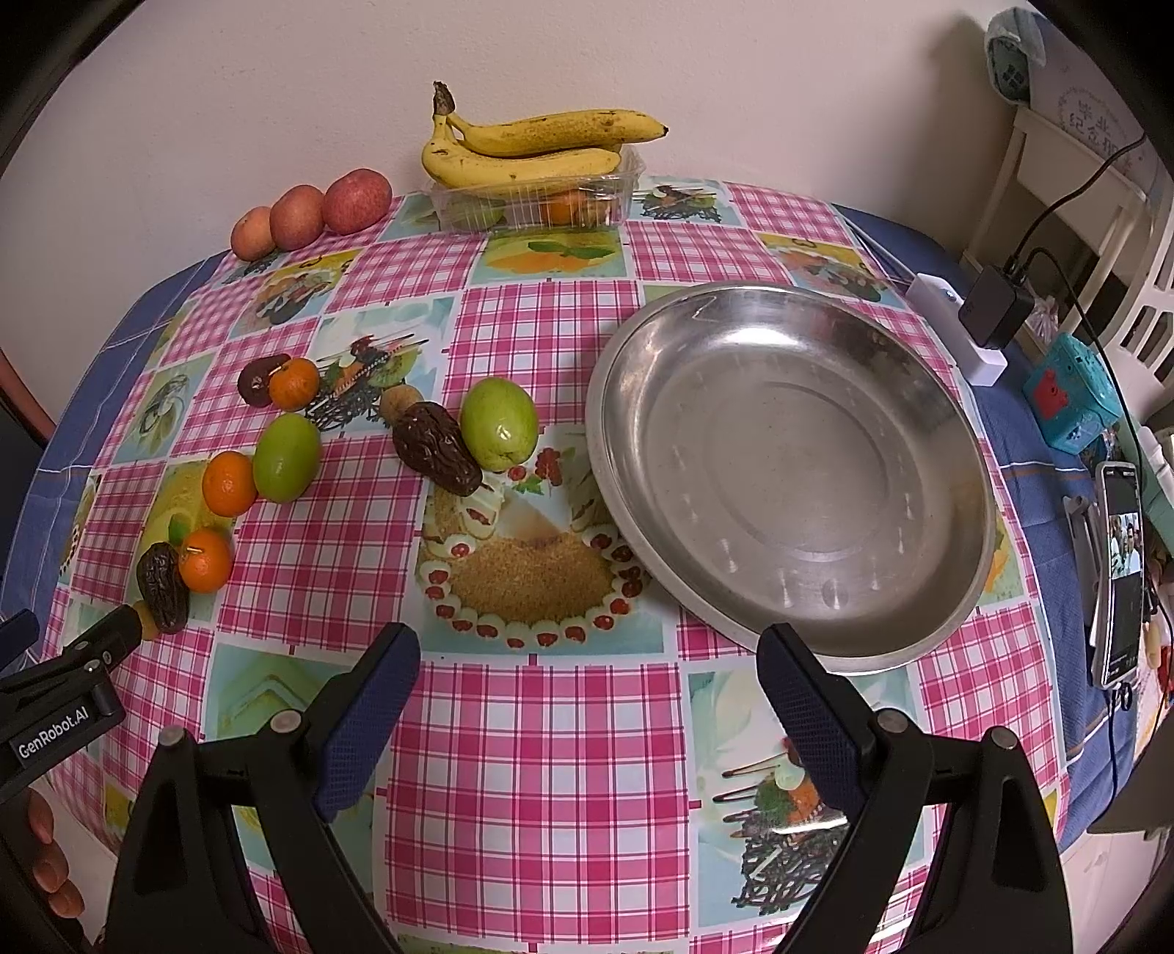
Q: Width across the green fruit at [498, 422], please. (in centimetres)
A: About 3.6 cm.
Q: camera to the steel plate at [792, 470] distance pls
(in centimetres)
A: About 22.2 cm.
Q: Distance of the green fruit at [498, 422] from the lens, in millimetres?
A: About 198 mm.
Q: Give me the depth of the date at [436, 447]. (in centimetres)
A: About 20.3 cm.
